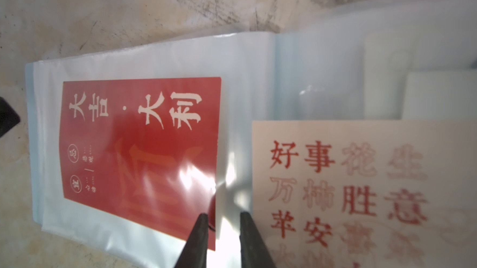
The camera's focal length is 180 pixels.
> In the gripper frame, what is the left/right and up/down move toward the red card at (x=138, y=137) (centimeters)? No need to be exact. Say it as you would aloud.
left six centimetres, up three centimetres
> In the gripper frame, what is the left/right and up/down move toward the white card at (x=370, y=207) (centimeters)? No need to be exact. Say it as you would aloud.
right six centimetres, up three centimetres
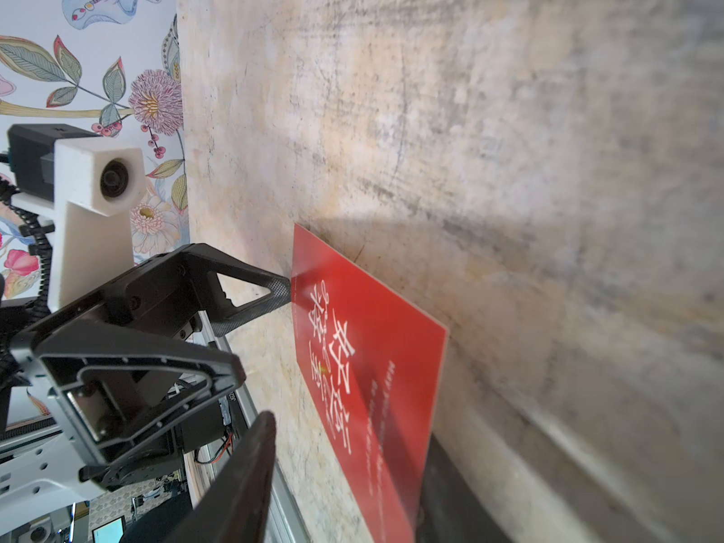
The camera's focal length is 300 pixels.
> In the gripper frame, what is the left/right and up/down move toward the red card (centimeters)? No need to be exact. Say it as you would aloud.
right one centimetre, up one centimetre
